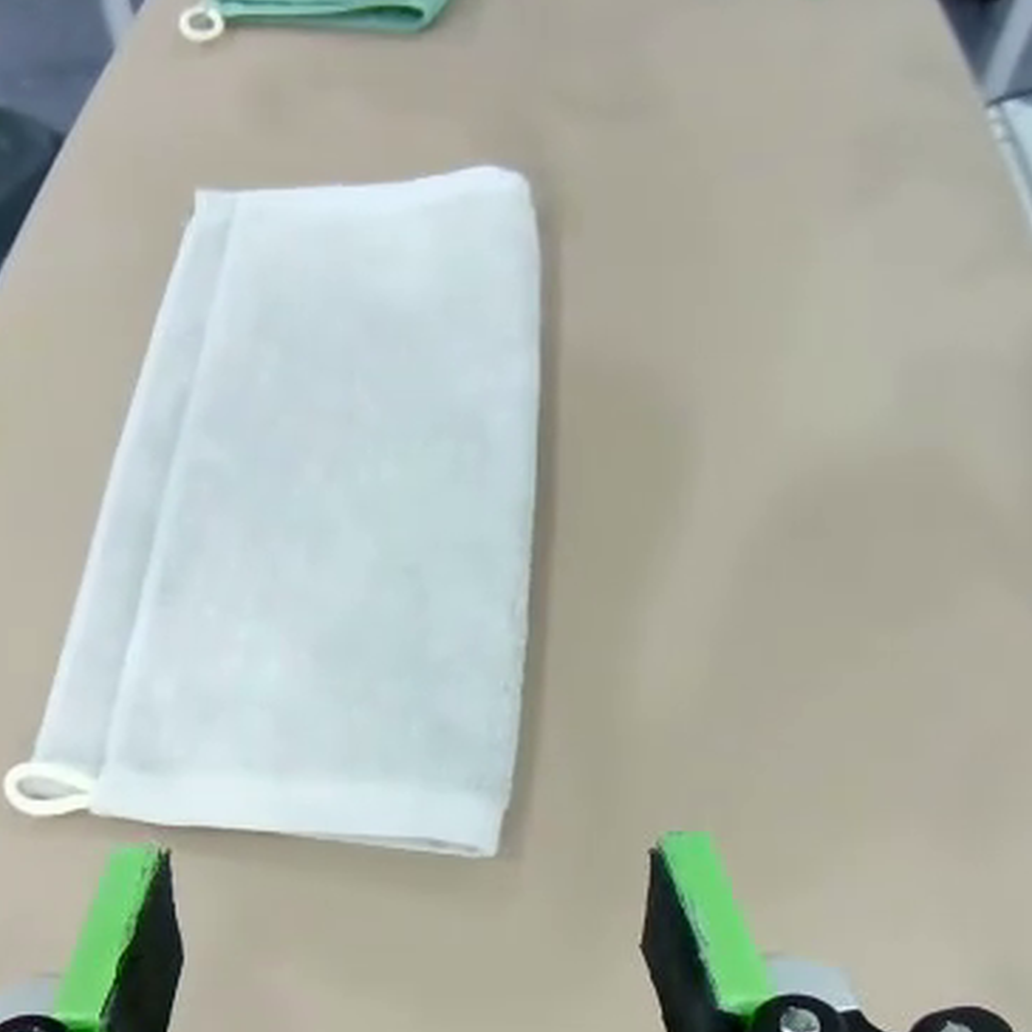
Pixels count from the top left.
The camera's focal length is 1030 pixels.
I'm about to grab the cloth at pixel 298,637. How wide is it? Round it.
~19 centimetres
